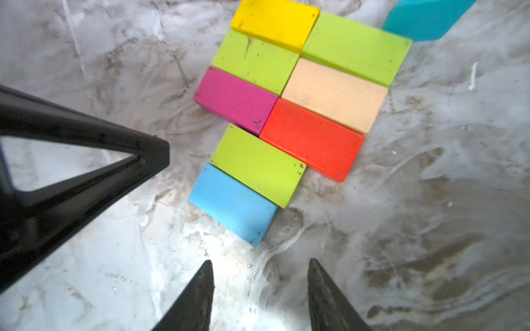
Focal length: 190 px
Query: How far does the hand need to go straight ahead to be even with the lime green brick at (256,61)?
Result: 0.086 meters
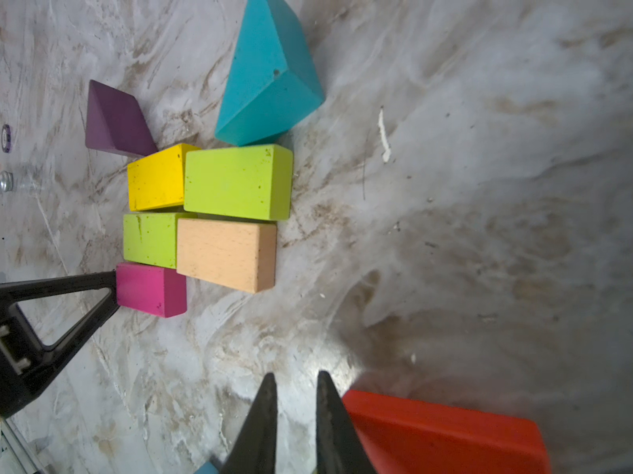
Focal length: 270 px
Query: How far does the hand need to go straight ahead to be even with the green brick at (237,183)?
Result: 0.055 meters
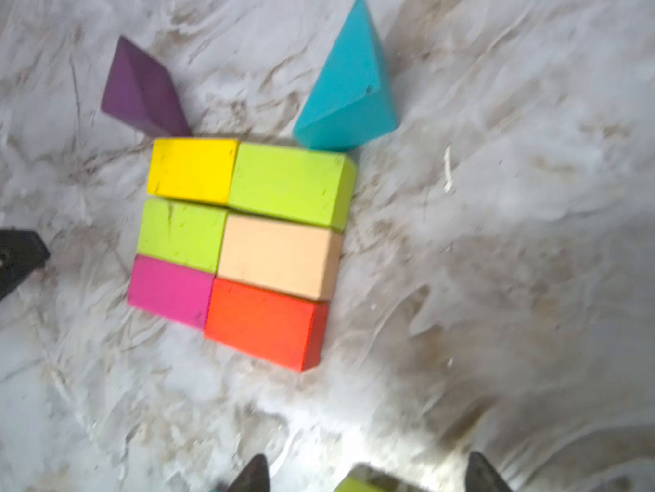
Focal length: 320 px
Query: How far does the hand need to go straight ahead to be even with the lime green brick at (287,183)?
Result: 0.091 meters
